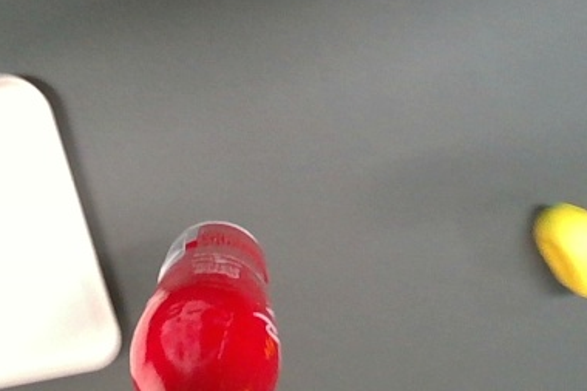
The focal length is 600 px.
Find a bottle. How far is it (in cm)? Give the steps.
Position in the image: (204, 350)
Endpoints: (135, 390), (272, 390)
Size in the image = 272 - 135 = 137 px
True size ~ 4.0 cm
Distance = focal length * true size / size in the image = 600 * 4.0 / 137 = 17.5 cm
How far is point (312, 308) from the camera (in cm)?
53.5
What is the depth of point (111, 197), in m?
0.509
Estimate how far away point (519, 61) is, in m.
0.470
